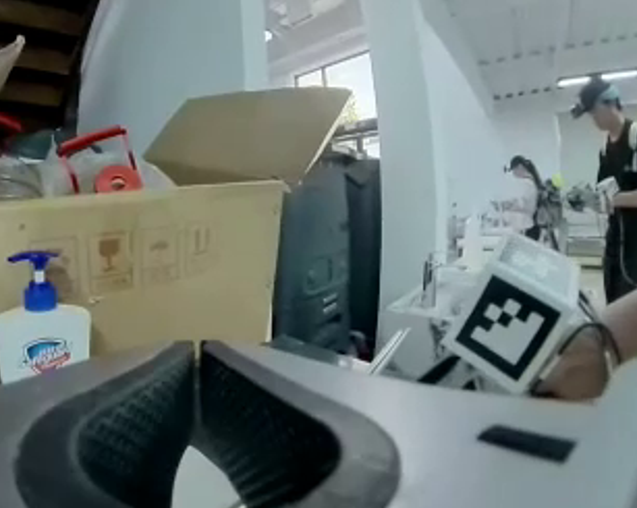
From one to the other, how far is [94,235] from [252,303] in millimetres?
282

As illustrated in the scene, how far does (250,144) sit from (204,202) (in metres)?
0.281

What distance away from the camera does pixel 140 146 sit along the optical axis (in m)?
1.055

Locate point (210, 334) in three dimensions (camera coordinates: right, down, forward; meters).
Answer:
(-0.148, 0.122, 0.441)

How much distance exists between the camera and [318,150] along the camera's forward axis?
0.529m

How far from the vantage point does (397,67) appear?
1294 millimetres

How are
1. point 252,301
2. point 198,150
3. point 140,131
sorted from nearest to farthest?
point 252,301 → point 198,150 → point 140,131

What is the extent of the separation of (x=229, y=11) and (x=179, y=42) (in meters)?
0.273

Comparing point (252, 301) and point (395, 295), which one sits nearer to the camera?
point (252, 301)

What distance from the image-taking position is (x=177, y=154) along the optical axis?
682 mm

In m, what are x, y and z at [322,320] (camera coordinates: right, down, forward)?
(0.020, 0.249, 1.247)

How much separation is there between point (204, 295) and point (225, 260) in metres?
0.056

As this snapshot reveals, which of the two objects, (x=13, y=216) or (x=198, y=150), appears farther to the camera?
(x=198, y=150)

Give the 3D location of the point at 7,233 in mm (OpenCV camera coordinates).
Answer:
(-276, -4, 192)

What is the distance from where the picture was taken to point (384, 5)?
1245 mm

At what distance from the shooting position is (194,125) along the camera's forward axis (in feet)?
2.368

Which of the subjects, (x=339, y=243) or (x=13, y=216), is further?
(x=339, y=243)

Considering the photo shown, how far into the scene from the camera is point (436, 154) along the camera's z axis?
1.317 metres

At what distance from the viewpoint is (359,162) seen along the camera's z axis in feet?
5.032

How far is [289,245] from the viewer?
1.070m

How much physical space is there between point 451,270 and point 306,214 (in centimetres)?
50.6

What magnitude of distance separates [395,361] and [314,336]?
35.7 centimetres

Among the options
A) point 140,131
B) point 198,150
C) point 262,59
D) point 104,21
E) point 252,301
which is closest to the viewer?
point 252,301
